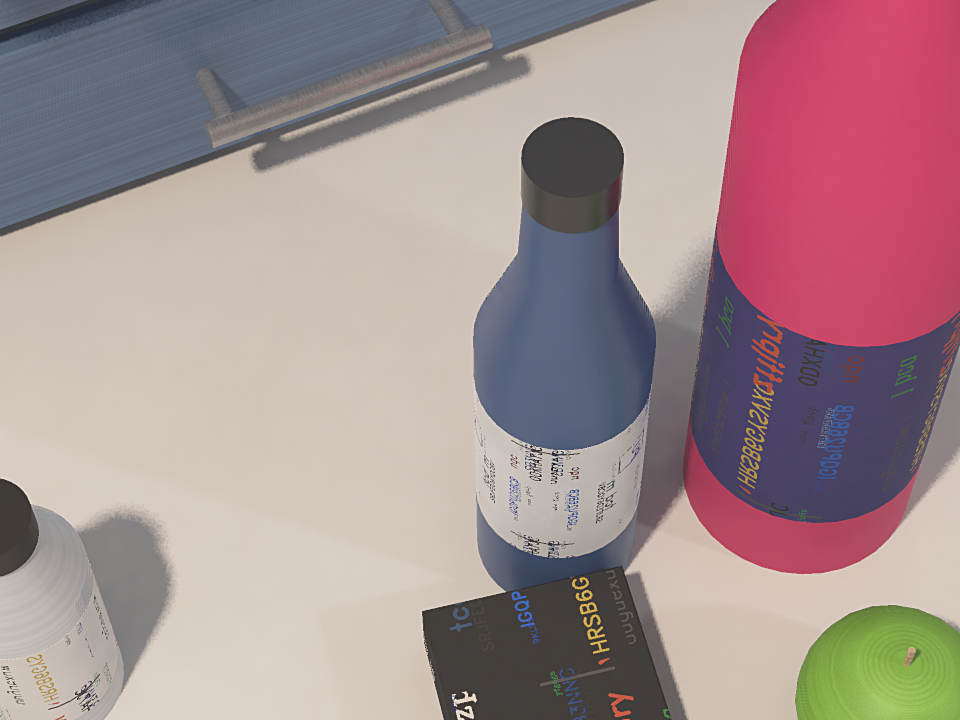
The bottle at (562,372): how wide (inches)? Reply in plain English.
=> Somewhere near 2.3 in.
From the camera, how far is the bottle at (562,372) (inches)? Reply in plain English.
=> 26.2 in from the camera.
